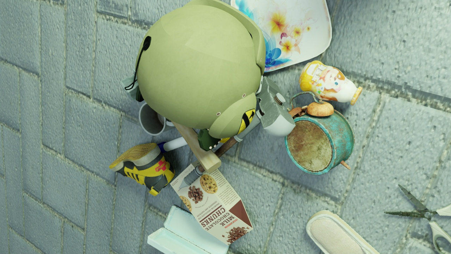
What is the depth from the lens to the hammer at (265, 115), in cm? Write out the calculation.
Opposite edges: (267, 77), (179, 189)
Physical span parallel to the image plane ≈ 30.1 cm
Apparent span = sqrt((267 - 179)^2 + (189 - 77)^2) = 142 px
Focal length ≈ 320 px
Distance from the camera = focal length * physical span / apparent span = 320 * 30.1 / 142 = 67.8 cm
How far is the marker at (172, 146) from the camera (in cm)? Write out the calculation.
Opposite edges: (159, 148), (185, 140)
Physical span parallel to the image plane ≈ 7.0 cm
Apparent span = sqrt((185 - 159)^2 + (148 - 140)^2) = 27 px
Distance from the camera = focal length * physical span / apparent span = 320 * 7.0 / 27 = 83.0 cm
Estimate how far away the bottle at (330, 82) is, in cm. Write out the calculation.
Opposite edges: (301, 71), (358, 97)
Physical span parallel to the image plane ≈ 11.5 cm
Apparent span = sqrt((358 - 301)^2 + (97 - 71)^2) = 63 px
Distance from the camera = focal length * physical span / apparent span = 320 * 11.5 / 63 = 58.4 cm
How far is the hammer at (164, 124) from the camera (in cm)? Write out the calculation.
Opposite edges: (121, 82), (217, 168)
Physical span parallel to the image plane ≈ 28.3 cm
Apparent span = sqrt((217 - 121)^2 + (168 - 82)^2) = 129 px
Distance from the camera = focal length * physical span / apparent span = 320 * 28.3 / 129 = 70.2 cm
